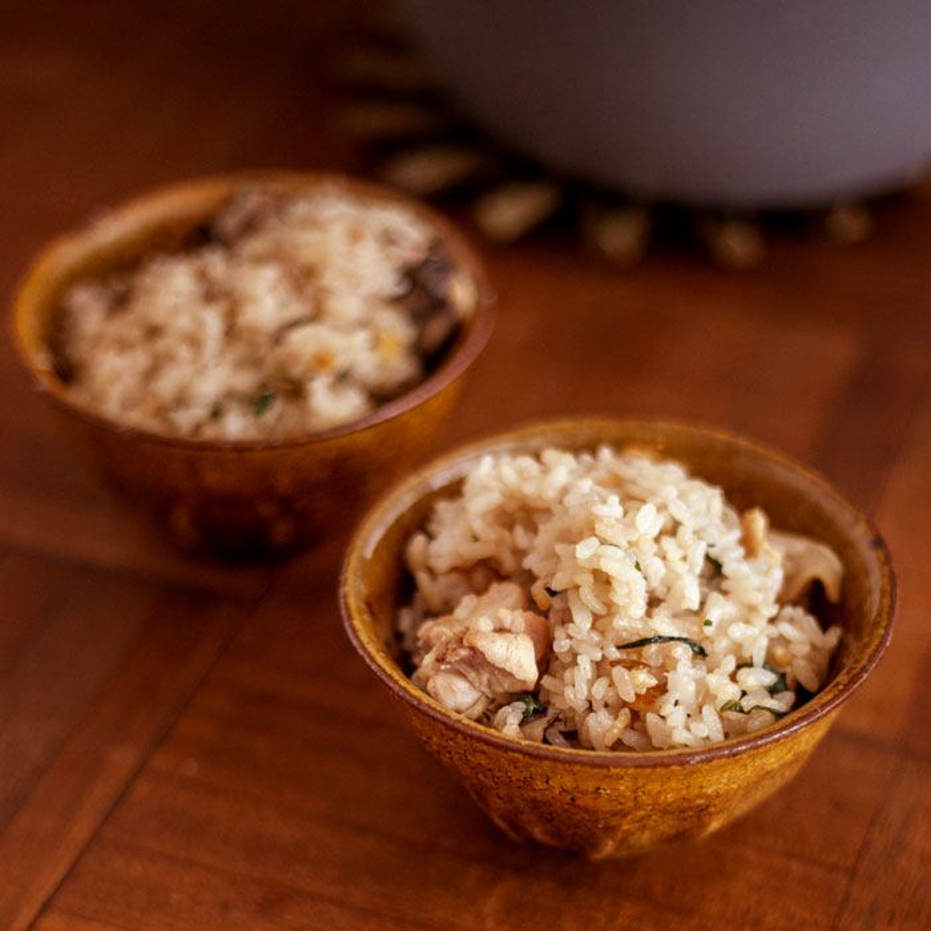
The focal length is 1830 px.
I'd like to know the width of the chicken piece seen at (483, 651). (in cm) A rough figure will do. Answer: ~3 cm
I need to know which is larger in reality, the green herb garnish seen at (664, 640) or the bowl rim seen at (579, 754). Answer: the bowl rim
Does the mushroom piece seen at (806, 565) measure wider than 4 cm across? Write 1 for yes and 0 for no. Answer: 0
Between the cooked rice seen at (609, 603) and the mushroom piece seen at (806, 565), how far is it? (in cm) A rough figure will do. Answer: ~6 cm
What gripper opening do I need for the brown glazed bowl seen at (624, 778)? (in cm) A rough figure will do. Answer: ~11 cm
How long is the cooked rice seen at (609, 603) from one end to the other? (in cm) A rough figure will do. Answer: ~9 cm
